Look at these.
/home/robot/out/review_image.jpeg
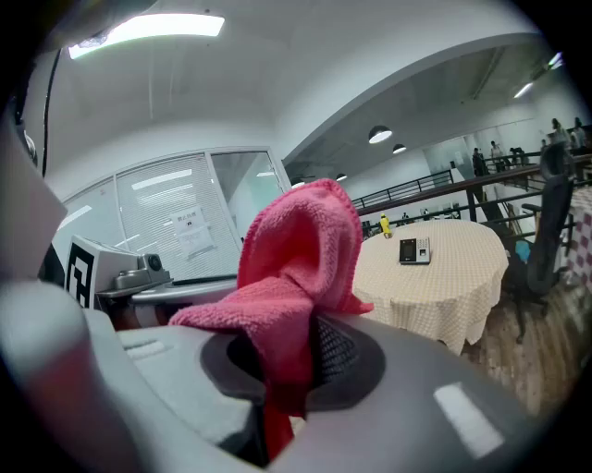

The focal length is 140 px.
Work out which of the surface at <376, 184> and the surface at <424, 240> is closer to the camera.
the surface at <424, 240>
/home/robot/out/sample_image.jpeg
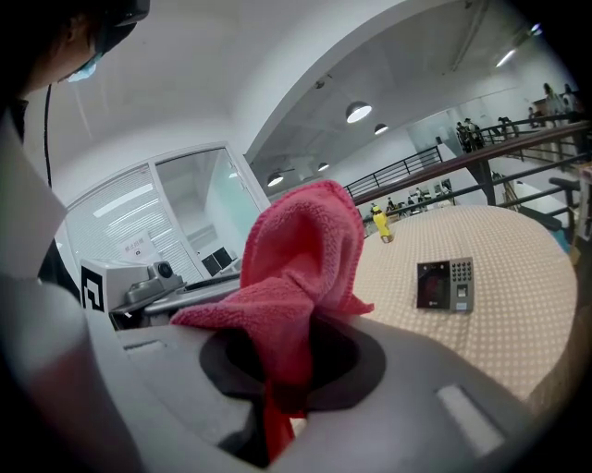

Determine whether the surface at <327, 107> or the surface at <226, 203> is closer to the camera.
the surface at <226, 203>
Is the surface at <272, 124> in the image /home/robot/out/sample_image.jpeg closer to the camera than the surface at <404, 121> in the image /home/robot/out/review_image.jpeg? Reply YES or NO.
YES
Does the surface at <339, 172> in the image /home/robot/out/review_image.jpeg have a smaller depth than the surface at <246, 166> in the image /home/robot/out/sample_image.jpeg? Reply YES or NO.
NO
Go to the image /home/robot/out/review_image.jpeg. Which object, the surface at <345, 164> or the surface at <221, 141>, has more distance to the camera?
the surface at <345, 164>
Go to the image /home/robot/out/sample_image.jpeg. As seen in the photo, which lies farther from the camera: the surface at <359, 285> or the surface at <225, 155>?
the surface at <225, 155>
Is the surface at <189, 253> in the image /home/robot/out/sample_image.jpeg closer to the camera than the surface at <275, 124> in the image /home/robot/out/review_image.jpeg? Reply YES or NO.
YES
